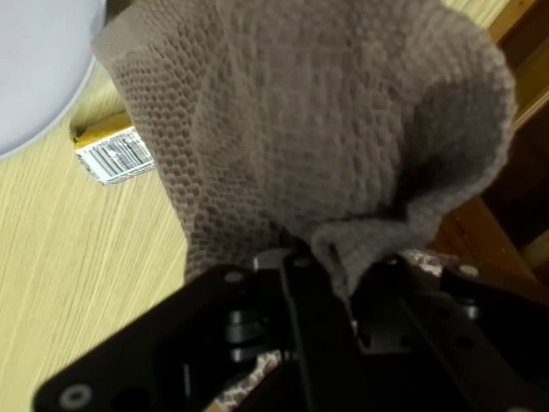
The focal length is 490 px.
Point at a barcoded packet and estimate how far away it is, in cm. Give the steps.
Location: (116, 150)
Endpoints: (97, 122), (126, 180)
Span in pixels = √((126 - 97)² + (180 - 122)²) = 65 px
Real span ≈ 4.2 cm
Depth = focal length × real span / span in pixels = 490 × 4.2 / 65 = 31.7 cm
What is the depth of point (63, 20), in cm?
26.3
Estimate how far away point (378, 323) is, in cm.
11.9
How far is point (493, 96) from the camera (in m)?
0.12
